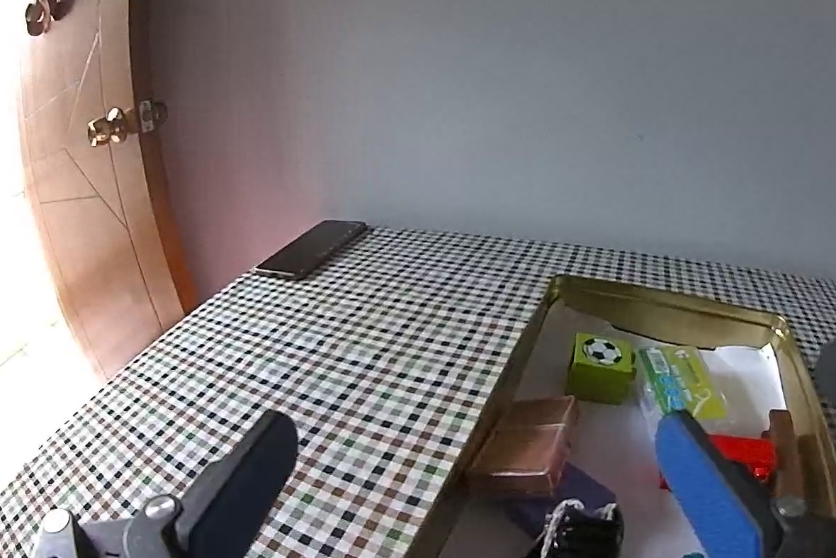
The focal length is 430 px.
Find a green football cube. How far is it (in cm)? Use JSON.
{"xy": [601, 366], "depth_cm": 25.4}
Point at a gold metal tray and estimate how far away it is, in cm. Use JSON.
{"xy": [665, 296], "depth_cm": 30.9}
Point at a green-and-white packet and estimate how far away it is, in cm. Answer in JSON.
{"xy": [683, 391], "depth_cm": 23.8}
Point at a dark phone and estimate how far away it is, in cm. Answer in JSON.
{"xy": [311, 249], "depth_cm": 49.6}
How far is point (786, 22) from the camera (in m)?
0.327
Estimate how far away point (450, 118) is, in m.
0.510
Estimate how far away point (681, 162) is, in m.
0.451
